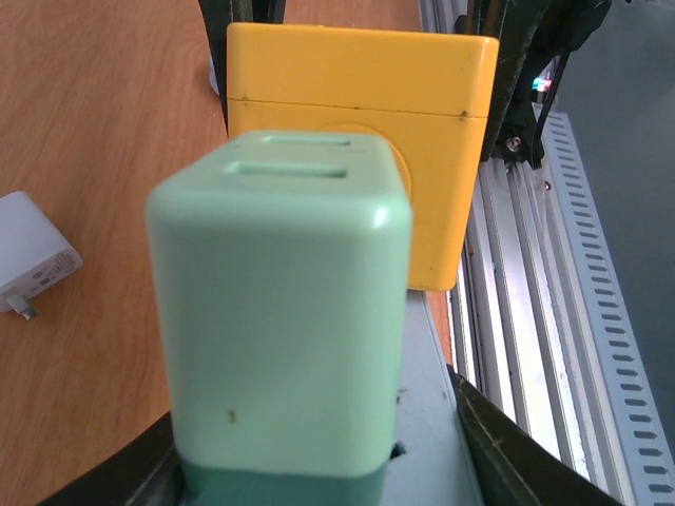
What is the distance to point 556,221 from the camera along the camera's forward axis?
1.209 feet

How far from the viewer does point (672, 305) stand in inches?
14.01

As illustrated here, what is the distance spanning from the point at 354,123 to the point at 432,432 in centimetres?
6.4

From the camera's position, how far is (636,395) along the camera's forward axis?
30.7cm

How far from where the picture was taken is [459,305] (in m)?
0.316

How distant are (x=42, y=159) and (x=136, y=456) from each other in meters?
0.299

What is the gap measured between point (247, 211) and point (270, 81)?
0.182 ft

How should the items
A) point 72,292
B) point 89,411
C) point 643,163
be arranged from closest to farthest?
point 89,411 < point 72,292 < point 643,163

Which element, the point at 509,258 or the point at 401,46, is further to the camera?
the point at 509,258

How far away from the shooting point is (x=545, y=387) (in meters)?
0.296

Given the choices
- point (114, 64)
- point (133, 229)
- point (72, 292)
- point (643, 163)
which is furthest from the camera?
point (643, 163)

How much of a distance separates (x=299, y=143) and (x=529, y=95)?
43.1cm

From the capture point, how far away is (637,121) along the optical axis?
46.7 centimetres

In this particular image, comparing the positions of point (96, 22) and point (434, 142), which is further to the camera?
point (96, 22)

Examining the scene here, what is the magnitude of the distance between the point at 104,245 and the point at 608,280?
395 millimetres

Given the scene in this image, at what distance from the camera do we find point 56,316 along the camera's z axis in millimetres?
243

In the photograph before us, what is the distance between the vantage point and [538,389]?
0.294m

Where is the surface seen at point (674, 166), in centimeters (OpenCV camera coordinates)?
(37.0, -9.1, 44.5)

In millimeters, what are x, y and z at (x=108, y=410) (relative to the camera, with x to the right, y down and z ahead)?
(-126, 90, 229)

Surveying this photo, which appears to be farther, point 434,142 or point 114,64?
point 114,64

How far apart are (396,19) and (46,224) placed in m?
0.400

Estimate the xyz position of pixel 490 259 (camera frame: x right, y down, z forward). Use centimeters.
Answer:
(12.9, 0.8, 33.8)

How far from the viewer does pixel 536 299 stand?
0.328 meters
